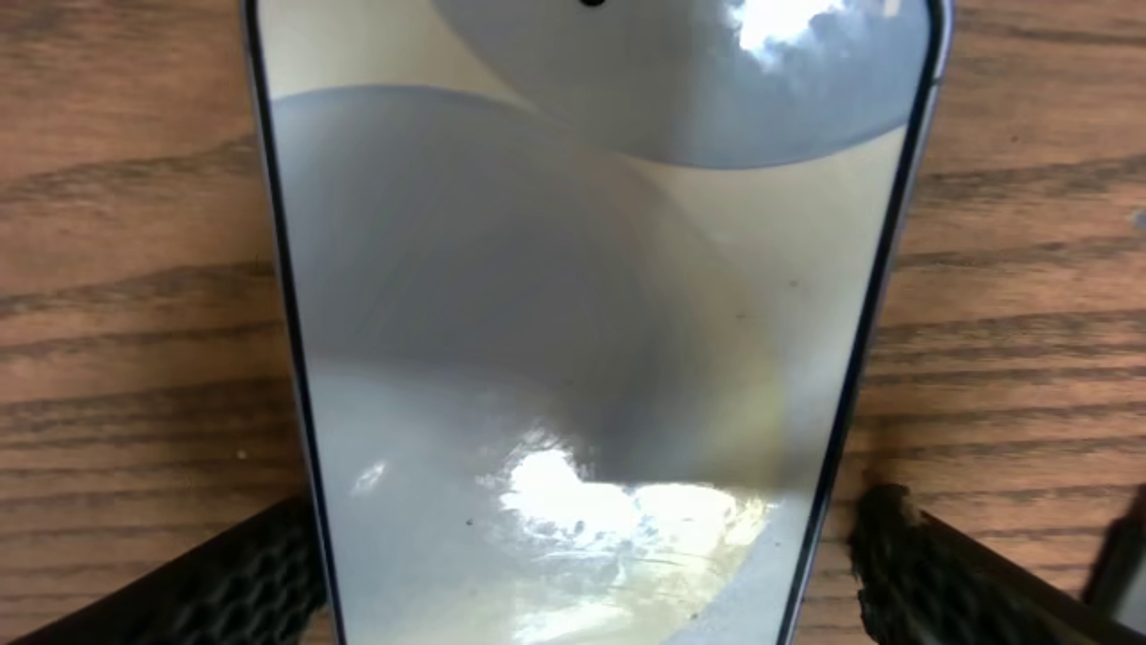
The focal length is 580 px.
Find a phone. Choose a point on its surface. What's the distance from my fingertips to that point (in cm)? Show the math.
Where the fingertips would meet: pixel (569, 529), depth ≈ 9.5 cm
Phone: pixel (591, 180), depth ≈ 6.9 cm
Forward = object depth - fingertip depth = 6.9 - 9.5 = -2.6 cm
Right of the fingertips ≈ 0.3 cm
Down from the fingertips ≈ -5.1 cm
Total distance = √(forward² + right² + down²) = √((-2.6)² + 0.3² + (-5.1)²) = 5.7 cm
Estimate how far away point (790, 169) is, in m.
0.07
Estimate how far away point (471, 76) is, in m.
0.07
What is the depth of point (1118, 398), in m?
0.09
